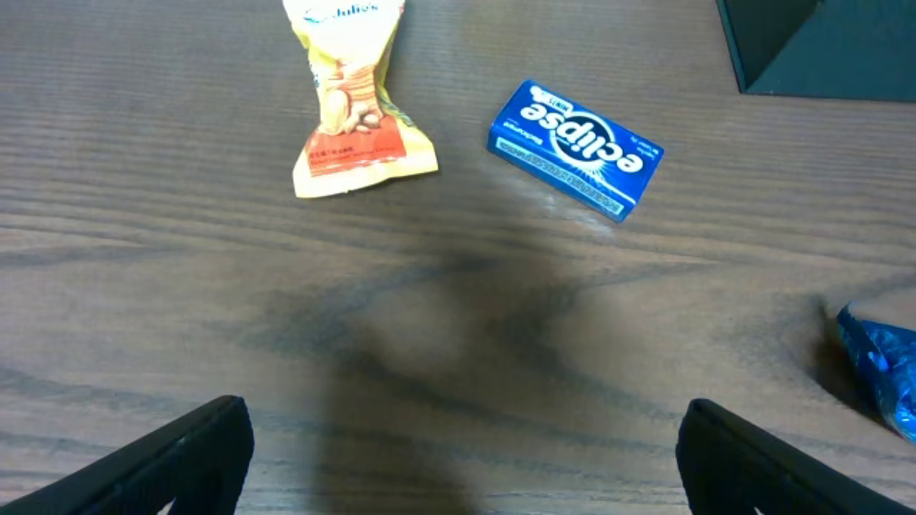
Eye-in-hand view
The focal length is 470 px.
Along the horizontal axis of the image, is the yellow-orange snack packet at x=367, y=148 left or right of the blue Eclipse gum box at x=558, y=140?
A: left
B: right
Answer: A
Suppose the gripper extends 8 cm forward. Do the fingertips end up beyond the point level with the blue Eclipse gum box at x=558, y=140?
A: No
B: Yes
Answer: A
